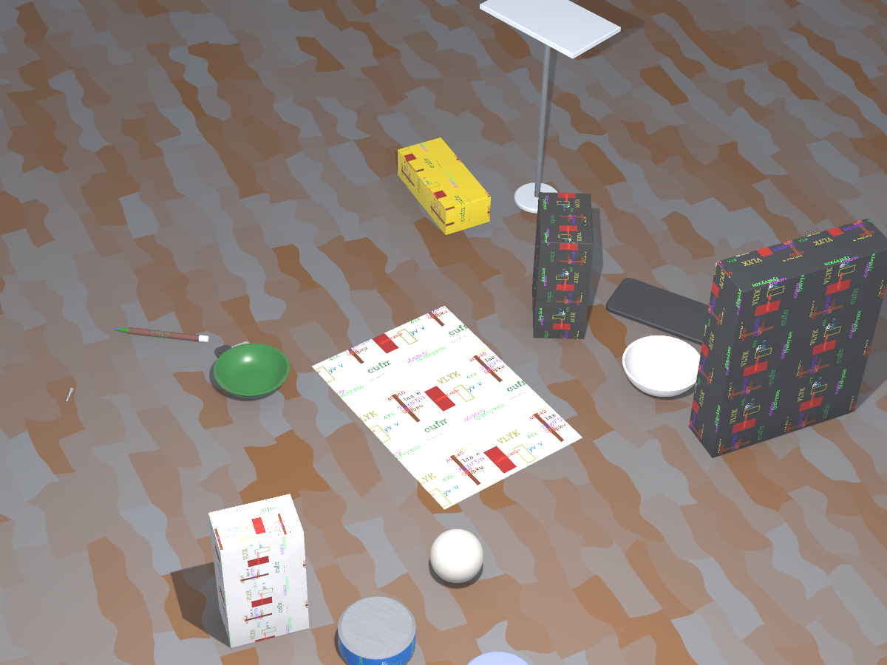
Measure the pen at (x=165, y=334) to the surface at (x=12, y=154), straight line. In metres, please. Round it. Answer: Roughly 0.5 m
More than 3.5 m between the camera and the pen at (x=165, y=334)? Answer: No
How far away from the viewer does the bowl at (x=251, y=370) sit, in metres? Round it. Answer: Roughly 2.2 m
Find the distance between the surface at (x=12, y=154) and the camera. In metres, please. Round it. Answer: Roughly 2.5 m
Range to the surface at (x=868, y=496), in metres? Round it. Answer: Roughly 2.0 m
